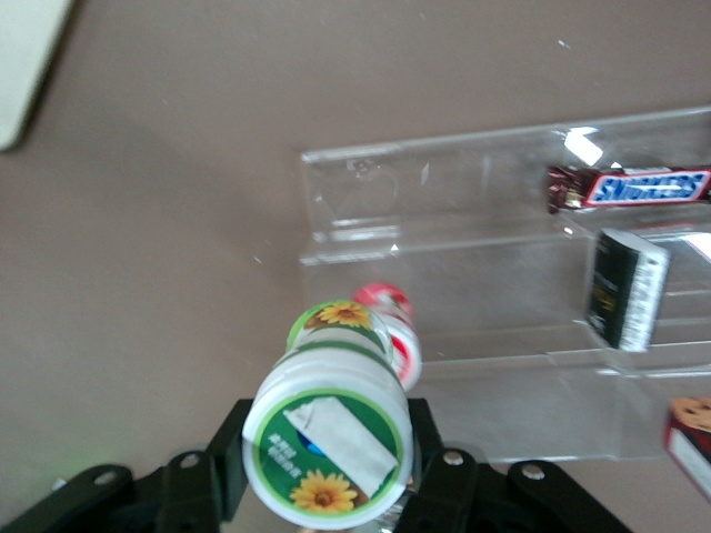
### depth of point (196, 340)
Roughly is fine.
Roughly 48 centimeters.

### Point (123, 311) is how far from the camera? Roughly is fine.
Estimated at 48 centimeters.

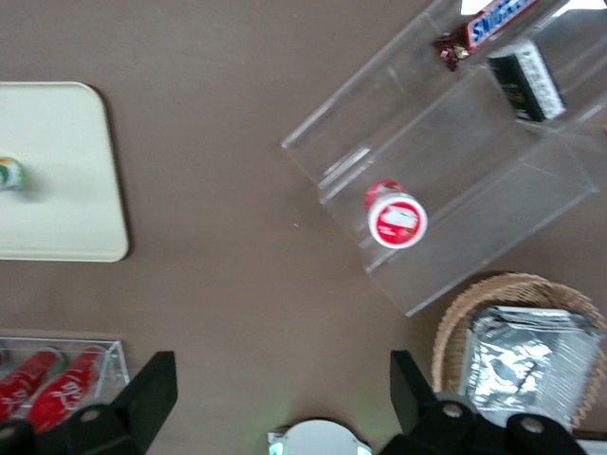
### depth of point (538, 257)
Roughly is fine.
Roughly 54 centimeters.

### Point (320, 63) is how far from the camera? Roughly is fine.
Estimated at 47 centimeters.

